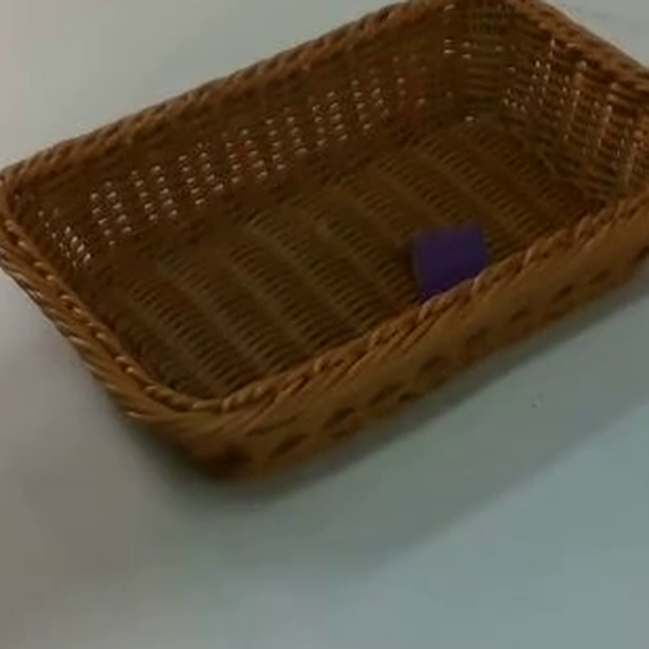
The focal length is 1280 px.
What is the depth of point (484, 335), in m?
0.536
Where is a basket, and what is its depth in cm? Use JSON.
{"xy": [335, 410], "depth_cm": 49.6}
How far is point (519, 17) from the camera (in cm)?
63.1
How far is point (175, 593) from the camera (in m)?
0.483
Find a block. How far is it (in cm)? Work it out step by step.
Location: (452, 257)
Endpoints: (411, 271), (487, 245)
Span in the image = √((487 - 411)² + (271 - 245)²) = 80 px
Physical span ≈ 3.5 cm
Distance from the camera = focal length · physical span / span in the image = 1280 · 3.5 / 80 = 56.0 cm
